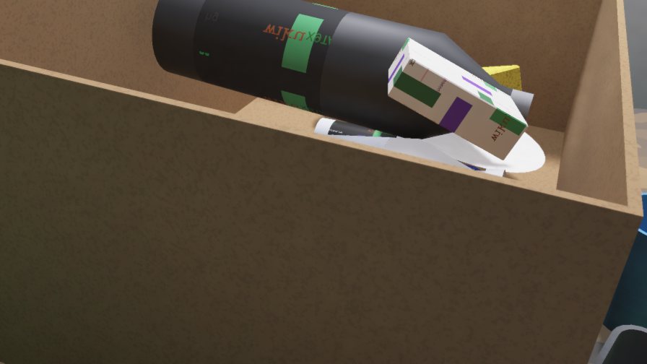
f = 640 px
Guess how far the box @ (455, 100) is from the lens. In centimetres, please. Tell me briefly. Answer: Roughly 40.4 centimeters.
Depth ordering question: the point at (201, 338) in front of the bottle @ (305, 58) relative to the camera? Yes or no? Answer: yes
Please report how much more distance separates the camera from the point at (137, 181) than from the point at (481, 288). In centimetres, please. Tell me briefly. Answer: Roughly 4.5 centimeters farther from the camera.
